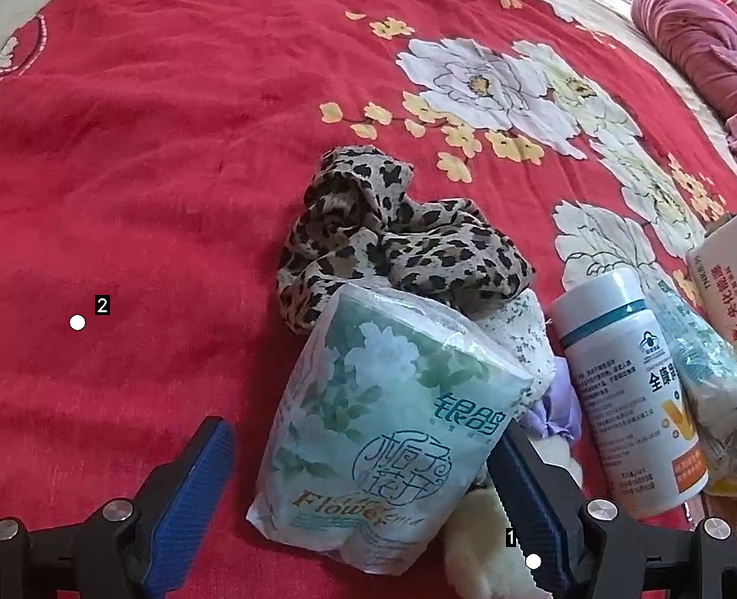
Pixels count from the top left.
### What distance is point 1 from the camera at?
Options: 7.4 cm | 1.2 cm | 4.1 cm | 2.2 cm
7.4 cm

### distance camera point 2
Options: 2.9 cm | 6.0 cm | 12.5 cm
12.5 cm

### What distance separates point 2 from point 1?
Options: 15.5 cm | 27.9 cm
15.5 cm

